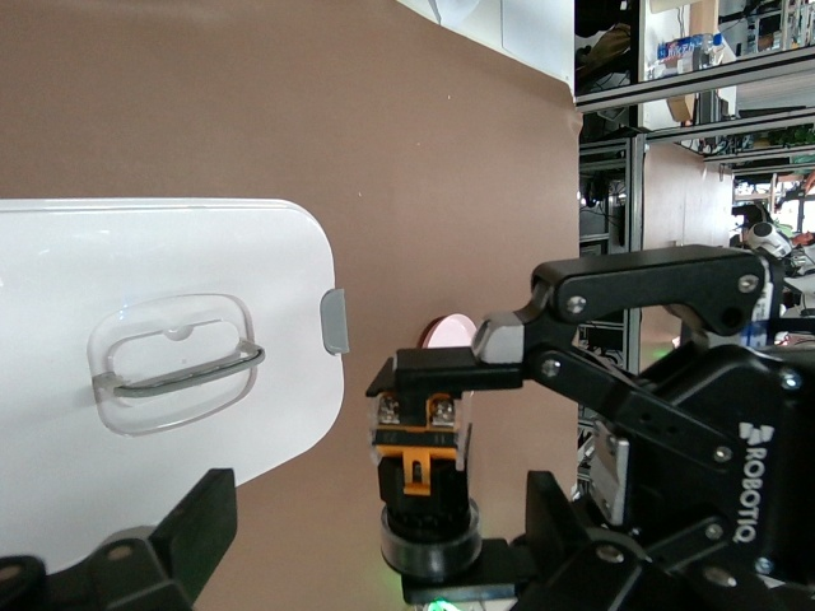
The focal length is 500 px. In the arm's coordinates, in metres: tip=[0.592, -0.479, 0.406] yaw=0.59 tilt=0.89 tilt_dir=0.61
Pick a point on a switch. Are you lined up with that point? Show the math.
Switch: pixel (425, 491)
Where the gripper would land if lowered vertically: (97, 392)
Offset right in the image: about 0.012 m
Offset up in the image: about 0.000 m
Image right, in the arm's axes = (cos(yaw), sin(yaw)) = (cos(0.59), sin(0.59)) = (0.831, 0.556)
Image up, in the arm's axes = (-sin(yaw), cos(yaw)) = (-0.556, 0.831)
Move = offset right * image right + offset up * image up = 0.012 * (0.831, 0.556) + 0.000 * (-0.556, 0.831) = (0.010, 0.007) m
New position = tip + move = (0.592, -0.479) + (0.010, 0.007) = (0.602, -0.472) m
Length of the move = sqrt(0.010^2 + 0.007^2) = 0.012 m
Lined up (within 0.02 m)? 0.012 < 0.02, so yes
